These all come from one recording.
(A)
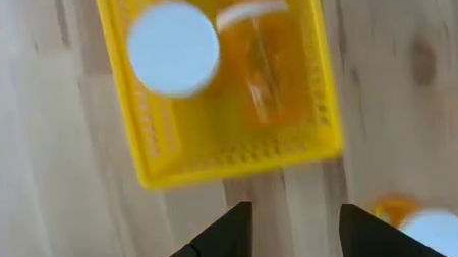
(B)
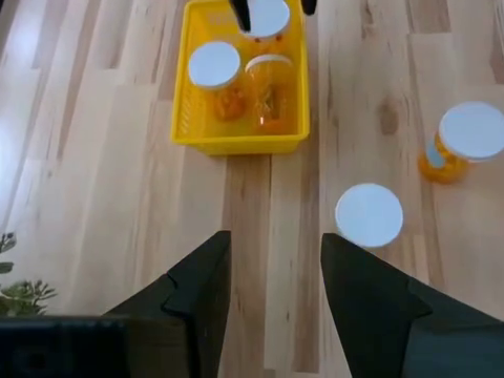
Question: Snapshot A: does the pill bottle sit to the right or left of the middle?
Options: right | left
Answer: right

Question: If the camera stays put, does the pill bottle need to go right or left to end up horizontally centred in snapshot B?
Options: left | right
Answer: left

